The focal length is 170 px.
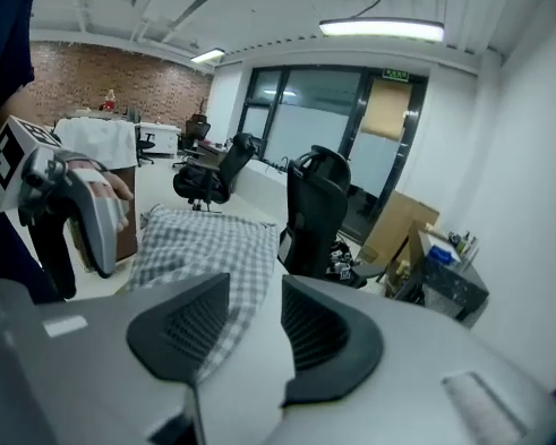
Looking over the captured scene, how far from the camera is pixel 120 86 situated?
6.765 ft

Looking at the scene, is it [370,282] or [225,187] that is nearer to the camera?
[225,187]

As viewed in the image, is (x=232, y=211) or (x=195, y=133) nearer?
(x=232, y=211)

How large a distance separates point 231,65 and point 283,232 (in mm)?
4443

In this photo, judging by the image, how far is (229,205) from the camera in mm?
2530

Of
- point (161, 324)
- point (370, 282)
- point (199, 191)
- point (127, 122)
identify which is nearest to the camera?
point (161, 324)

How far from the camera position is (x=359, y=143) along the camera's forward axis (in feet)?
7.64

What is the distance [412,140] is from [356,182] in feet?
3.33

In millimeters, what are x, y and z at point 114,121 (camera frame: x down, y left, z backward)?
(-454, 776, -504)

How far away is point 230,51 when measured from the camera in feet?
8.79

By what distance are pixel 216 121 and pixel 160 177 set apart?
2197 mm

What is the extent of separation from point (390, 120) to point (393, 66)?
787 millimetres

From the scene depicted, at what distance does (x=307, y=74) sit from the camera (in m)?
2.46

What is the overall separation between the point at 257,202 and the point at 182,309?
2.69m

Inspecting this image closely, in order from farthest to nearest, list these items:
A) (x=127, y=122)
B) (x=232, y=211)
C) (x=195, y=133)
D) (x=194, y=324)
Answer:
(x=195, y=133) > (x=232, y=211) > (x=127, y=122) > (x=194, y=324)

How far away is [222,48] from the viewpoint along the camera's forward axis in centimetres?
249.6

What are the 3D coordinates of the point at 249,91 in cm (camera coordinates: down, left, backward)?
(-309.2, 61.1, -326.5)

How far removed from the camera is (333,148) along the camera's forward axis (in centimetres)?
258.5

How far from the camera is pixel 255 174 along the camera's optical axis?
263.6cm

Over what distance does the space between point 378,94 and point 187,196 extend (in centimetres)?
291.1

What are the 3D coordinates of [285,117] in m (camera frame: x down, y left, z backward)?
(-2.046, -0.198, -2.956)

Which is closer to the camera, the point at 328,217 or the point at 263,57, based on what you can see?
the point at 328,217

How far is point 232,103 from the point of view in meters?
3.24
